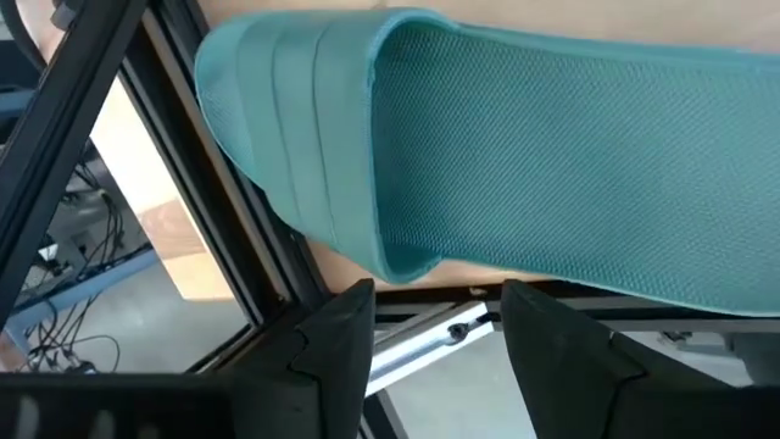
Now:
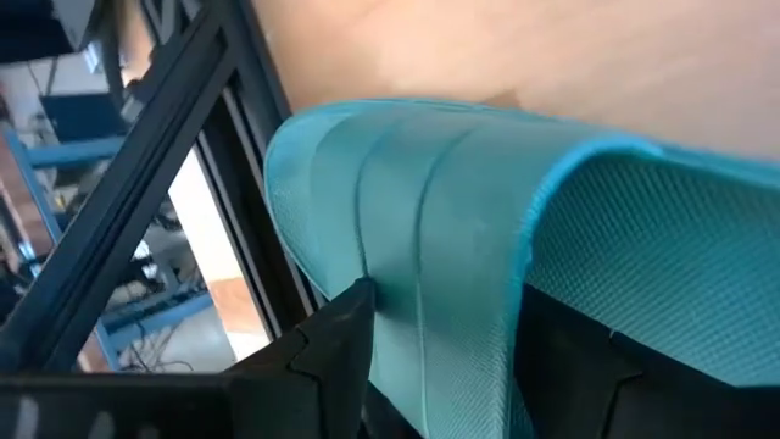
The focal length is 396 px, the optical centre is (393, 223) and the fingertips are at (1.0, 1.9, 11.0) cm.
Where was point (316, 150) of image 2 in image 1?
[238, 48]
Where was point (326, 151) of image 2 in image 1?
[246, 47]
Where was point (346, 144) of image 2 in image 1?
[261, 38]
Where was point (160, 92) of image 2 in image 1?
[83, 14]
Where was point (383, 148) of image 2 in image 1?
[288, 36]
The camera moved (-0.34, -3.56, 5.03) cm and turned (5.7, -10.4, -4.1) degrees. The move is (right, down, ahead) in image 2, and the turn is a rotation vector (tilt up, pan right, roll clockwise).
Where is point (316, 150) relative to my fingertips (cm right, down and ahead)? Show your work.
In image 1: (238, 48)
Lens distortion: small
Corrected for the turn = (238, 48) rotated by (-5.7, 10.4, 4.1) degrees = (331, 93)
Parallax in y = 93 - 150 = -57 px
Pixels from centre = 93 - 223 = -130 px
Depth = (focal length * move down - pixels from centre * move ahead) / parallax = (396 * (-3.56) - (-130) * 5.03) / (-57) = (-1409.76 - (-653.9)) / (-57) = -755.86 / (-57) = 13.3 cm
Right of the camera = (x - centre x) * depth / focal length = (316 - 393) * 13.3 / 396 = -2.6 cm
Down from the camera = (y - centre y) * depth / focal length = (150 - 223) * 13.3 / 396 = -2.5 cm
Offset = (right, down, depth) - fingertips = (-2.6, -2.5, 13.3) - (1.0, 1.9, 11.0) = (-3.6, -4.4, 2.3) cm
Would closing now pinch that exact spot? no
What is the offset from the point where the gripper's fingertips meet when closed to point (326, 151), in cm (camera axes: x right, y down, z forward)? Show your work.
In image 1: (246, 47)
Lens distortion: small
Corrected for the turn = (246, 47) rotated by (-5.7, 10.4, 4.1) degrees = (338, 92)
Parallax in y = 92 - 151 = -59 px
Pixels from centre = 92 - 223 = -131 px
Depth = (focal length * move down - pixels from centre * move ahead) / parallax = (396 * (-3.56) - (-131) * 5.03) / (-59) = (-1409.76 - (-658.93)) / (-59) = -750.83 / (-59) = 12.7 cm
Right of the camera = (x - centre x) * depth / focal length = (326 - 393) * 12.7 / 396 = -2.1 cm
Down from the camera = (y - centre y) * depth / focal length = (151 - 223) * 12.7 / 396 = -2.3 cm
Offset = (right, down, depth) - fingertips = (-2.1, -2.3, 12.7) - (1.0, 1.9, 11.0) = (-3.1, -4.2, 1.7) cm
Would closing now pinch that exact spot? no
